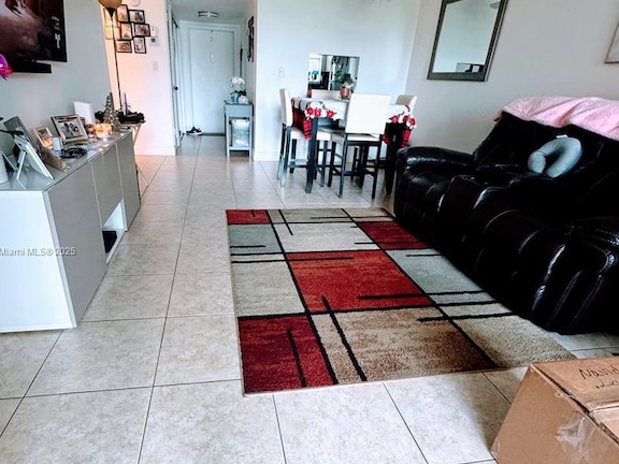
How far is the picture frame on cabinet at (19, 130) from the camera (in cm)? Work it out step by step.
Opposite edges: (12, 116), (33, 145)
Real size ≈ 16.9 cm
Size in the image = √((33 − 12)² + (145 − 116)²) = 36 px
Focal length ≈ 360 px
Distance from the camera = focal length × real size / size in the image = 360 × 16.9 / 36 = 169.0 cm
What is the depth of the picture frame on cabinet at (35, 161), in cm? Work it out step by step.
Opposite edges: (22, 135), (49, 179)
Real size ≈ 21.9 cm
Size in the image = √((49 − 22)² + (179 − 135)²) = 52 px
Distance from the camera = focal length × real size / size in the image = 360 × 21.9 / 52 = 151.6 cm
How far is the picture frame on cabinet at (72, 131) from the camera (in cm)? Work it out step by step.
Opposite edges: (51, 117), (87, 140)
Real size ≈ 28.1 cm
Size in the image = √((87 − 51)² + (140 − 117)²) = 43 px
Distance from the camera = focal length × real size / size in the image = 360 × 28.1 / 43 = 235.3 cm
